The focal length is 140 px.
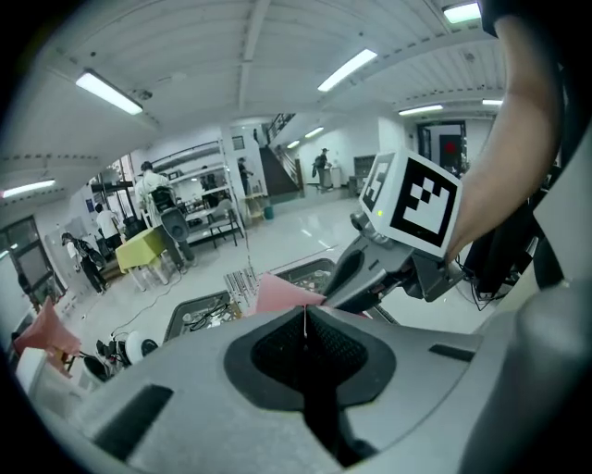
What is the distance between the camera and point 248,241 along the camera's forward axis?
2.441m

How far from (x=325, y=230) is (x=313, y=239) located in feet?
1.239

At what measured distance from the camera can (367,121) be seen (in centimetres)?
299.1

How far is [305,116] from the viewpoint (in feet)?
12.341

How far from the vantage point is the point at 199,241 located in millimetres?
2739

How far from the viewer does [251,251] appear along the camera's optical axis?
2.093m

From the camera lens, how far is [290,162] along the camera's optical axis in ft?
17.884

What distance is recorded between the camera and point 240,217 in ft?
9.859

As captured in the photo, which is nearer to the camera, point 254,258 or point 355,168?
point 254,258

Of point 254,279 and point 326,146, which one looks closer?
point 254,279

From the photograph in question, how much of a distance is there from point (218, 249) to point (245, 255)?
704 mm

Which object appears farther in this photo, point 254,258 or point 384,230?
point 254,258

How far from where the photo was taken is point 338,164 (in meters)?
4.652

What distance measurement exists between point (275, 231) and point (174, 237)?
167.7cm

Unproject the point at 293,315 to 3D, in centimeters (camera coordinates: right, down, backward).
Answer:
(-0.5, 5.2, -8.7)

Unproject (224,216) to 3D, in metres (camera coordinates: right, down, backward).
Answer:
(-1.423, -0.401, -2.365)

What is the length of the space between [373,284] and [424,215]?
0.074m
